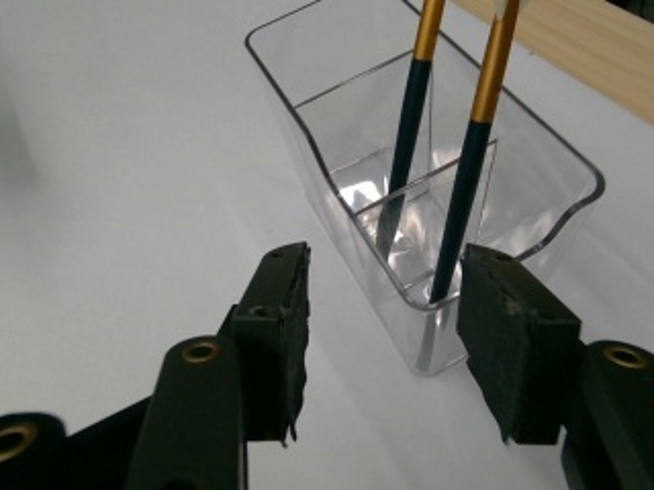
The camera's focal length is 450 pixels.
distance from the spot at pixel (x=103, y=370) to the spot at pixel (x=184, y=366) (centimetres) = 19.6
more remote of the spot at pixel (x=287, y=288) and the spot at pixel (x=21, y=250) = spot at pixel (x=21, y=250)
foreground pick, the spot at pixel (x=184, y=366) vs the spot at pixel (x=526, y=227) = spot at pixel (x=184, y=366)
direct distance the spot at pixel (x=526, y=227)–the spot at pixel (x=21, y=250) (centimetres) = 29.4
the spot at pixel (x=103, y=370) z-depth (centimetres) = 23.2
3D dist the spot at pixel (x=640, y=107) to the spot at pixel (x=33, y=344) (centimetres) = 39.4
estimated depth of the spot at pixel (x=640, y=107) (centimetres) = 28.0
